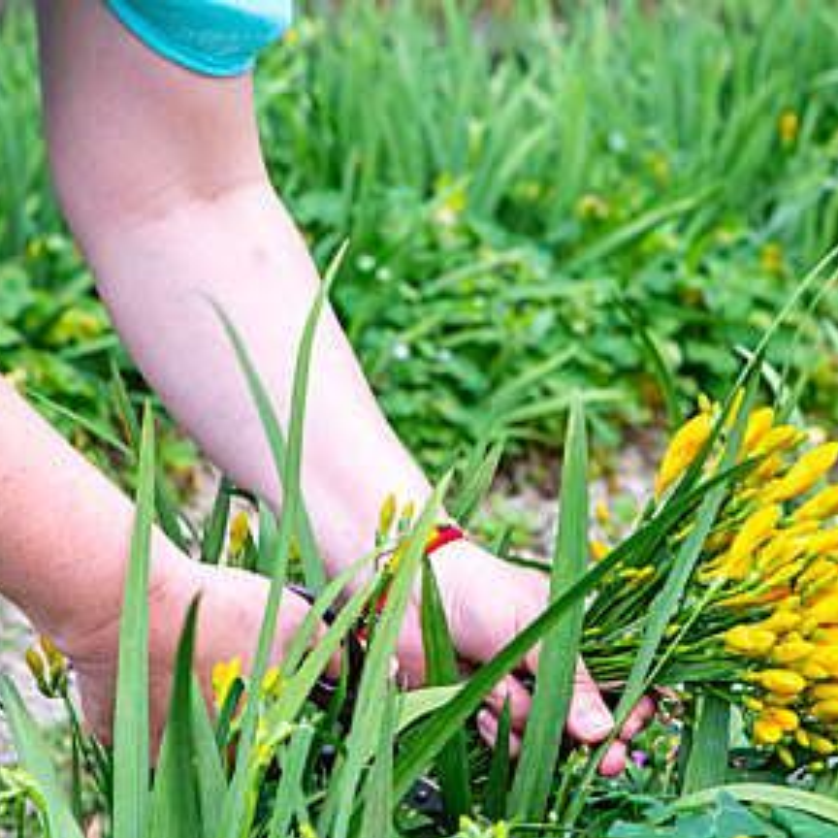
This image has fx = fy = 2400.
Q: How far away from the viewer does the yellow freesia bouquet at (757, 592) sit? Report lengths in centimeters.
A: ~116.3 cm
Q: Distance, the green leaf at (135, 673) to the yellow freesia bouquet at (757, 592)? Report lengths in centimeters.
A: ~29.7 cm
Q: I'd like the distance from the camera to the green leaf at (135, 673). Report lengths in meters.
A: ~1.099 m
